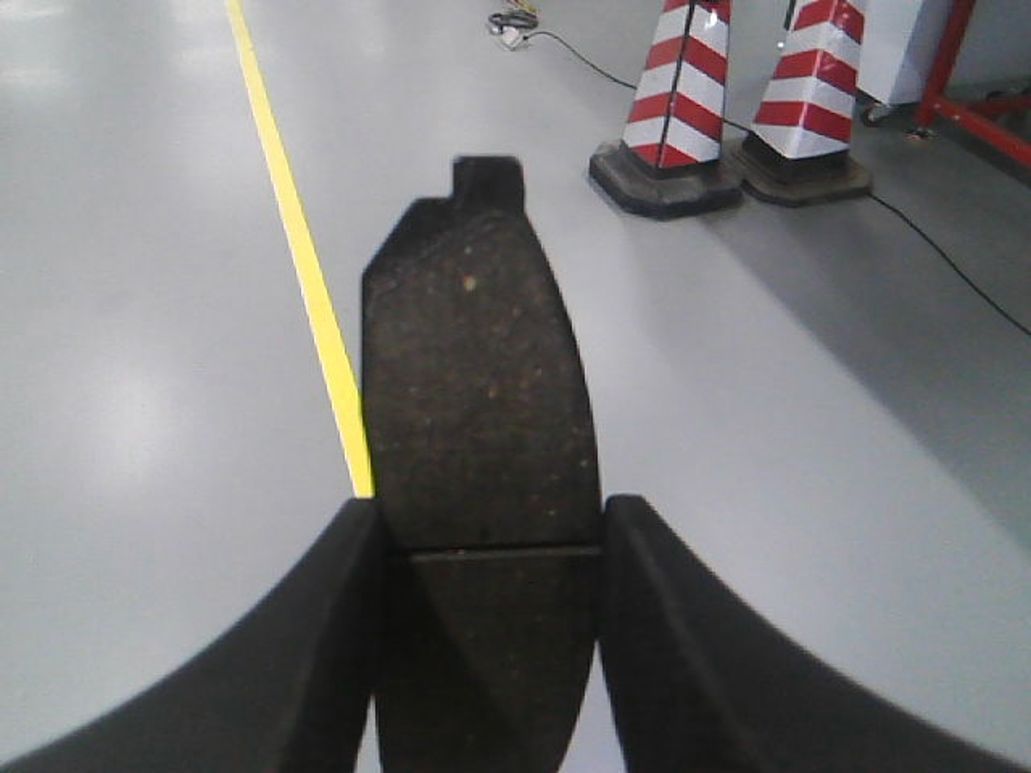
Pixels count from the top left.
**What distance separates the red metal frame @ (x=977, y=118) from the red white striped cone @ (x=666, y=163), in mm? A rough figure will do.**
1005

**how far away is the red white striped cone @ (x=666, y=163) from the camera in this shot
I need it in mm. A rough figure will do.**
2108

